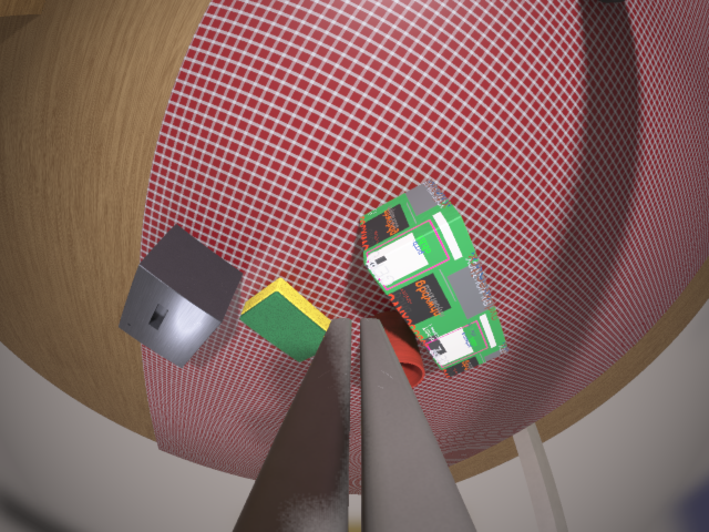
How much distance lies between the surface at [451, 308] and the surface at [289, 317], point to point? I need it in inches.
6.5 inches.

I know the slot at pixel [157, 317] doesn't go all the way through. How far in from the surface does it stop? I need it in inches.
0.4 inches.

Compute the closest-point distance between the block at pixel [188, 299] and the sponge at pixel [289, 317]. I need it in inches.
0.9 inches.

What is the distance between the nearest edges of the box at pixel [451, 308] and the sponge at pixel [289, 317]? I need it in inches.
3.8 inches.

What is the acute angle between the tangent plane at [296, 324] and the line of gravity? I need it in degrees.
90°.

